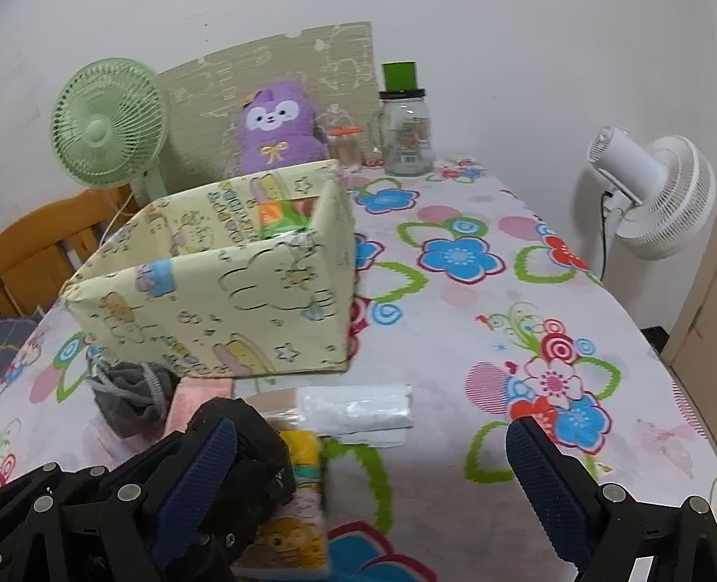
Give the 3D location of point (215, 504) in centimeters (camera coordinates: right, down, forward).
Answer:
(-4.8, 6.8, 9.0)

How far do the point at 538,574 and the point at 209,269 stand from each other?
21.9 cm

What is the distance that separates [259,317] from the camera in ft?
0.62

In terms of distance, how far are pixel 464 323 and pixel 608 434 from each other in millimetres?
128

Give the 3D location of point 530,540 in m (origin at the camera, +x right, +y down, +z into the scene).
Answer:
(0.079, 0.113, 0.114)

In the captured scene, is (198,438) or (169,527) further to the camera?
(198,438)

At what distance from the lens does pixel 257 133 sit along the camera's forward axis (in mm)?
510

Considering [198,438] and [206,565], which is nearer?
[206,565]

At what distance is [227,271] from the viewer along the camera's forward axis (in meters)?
0.17

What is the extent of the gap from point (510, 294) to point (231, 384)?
0.22 meters

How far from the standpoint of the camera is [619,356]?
0.623ft

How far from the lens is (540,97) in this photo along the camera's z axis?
1.843ft

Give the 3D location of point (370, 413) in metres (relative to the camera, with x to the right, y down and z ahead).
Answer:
(0.006, 0.064, 0.173)

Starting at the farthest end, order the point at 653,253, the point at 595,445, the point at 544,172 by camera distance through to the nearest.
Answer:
the point at 544,172, the point at 653,253, the point at 595,445

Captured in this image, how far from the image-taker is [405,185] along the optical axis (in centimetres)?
49.2

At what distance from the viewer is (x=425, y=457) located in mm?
162

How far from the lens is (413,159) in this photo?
0.51 m

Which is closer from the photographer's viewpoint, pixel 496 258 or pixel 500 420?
pixel 500 420

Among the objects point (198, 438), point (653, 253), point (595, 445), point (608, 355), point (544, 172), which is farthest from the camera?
point (544, 172)

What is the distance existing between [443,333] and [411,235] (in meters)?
0.15

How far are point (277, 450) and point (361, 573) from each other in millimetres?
71

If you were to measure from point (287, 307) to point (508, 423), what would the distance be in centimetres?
13.9

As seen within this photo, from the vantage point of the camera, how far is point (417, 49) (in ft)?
1.72
